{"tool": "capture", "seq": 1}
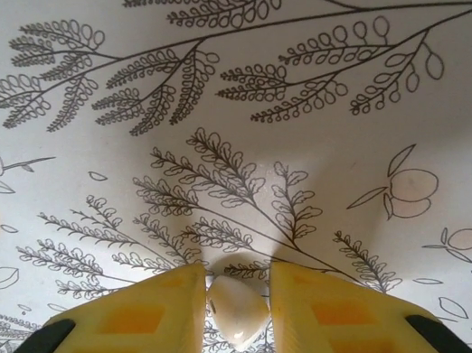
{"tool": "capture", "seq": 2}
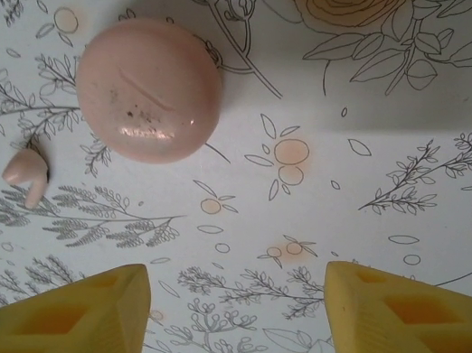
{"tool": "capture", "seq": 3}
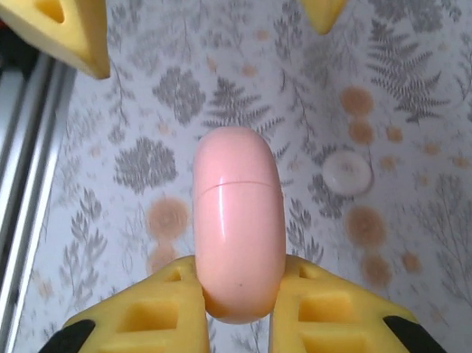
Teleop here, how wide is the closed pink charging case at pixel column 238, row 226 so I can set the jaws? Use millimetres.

Approx. 19 millimetres

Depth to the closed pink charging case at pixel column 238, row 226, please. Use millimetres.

Approx. 71 millimetres

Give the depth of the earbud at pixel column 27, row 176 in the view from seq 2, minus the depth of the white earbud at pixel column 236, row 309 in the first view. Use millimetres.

57 millimetres

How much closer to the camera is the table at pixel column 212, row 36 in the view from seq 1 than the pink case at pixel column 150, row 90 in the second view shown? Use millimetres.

48 millimetres

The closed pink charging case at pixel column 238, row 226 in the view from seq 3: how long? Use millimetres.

Approx. 43 millimetres

